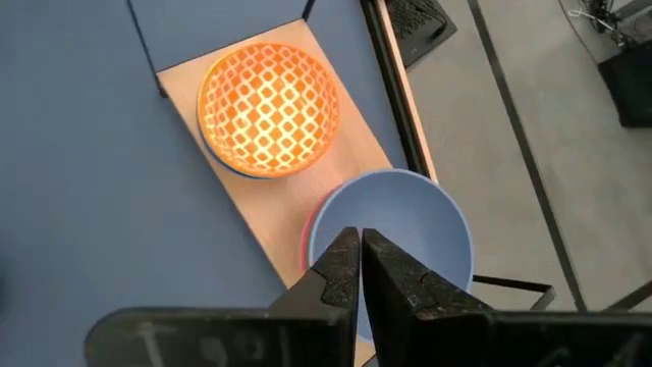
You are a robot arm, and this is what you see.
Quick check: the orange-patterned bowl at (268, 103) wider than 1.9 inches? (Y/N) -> Y
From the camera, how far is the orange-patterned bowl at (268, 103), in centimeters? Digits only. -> 29.4
